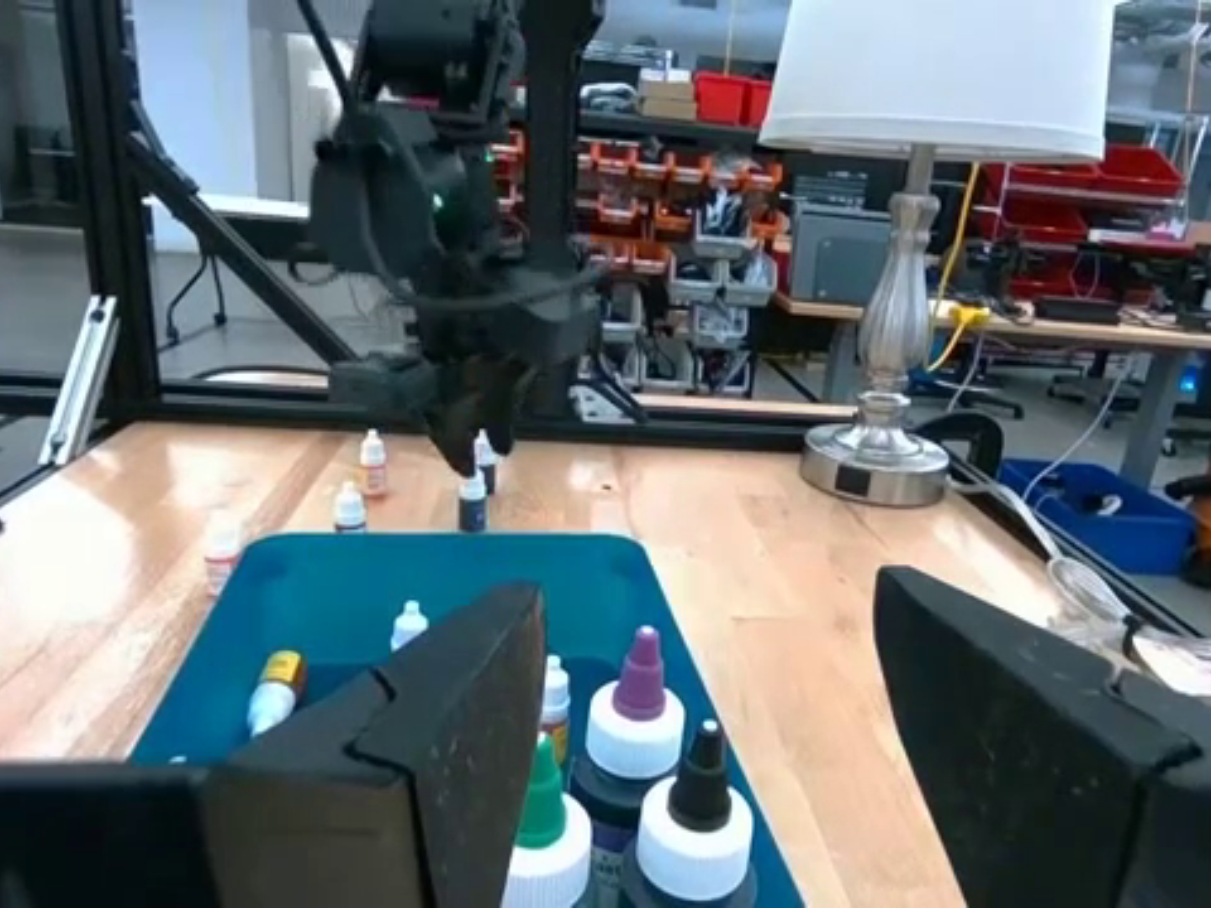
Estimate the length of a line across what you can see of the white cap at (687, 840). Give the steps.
True size ≈ 2.6 cm
Opposite edges: (640, 833), (749, 851)
Apparent size = √((749 − 640)² + (851 − 833)²) = 110 px
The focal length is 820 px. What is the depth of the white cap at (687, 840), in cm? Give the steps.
Distance = focal length × true size ÷ apparent size = 820 × 2.6 ÷ 110 = 19.4 cm
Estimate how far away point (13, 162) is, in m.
4.541
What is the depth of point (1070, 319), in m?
2.462
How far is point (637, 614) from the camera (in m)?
0.414
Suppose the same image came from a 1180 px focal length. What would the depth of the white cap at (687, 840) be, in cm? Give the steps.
Distance = focal length × true size ÷ apparent size = 1180 × 2.6 ÷ 110 = 27.9 cm
